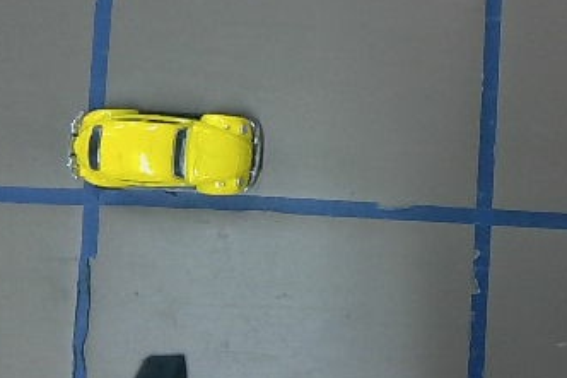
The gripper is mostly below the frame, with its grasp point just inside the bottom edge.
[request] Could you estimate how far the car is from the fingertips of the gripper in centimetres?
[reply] 32 cm.
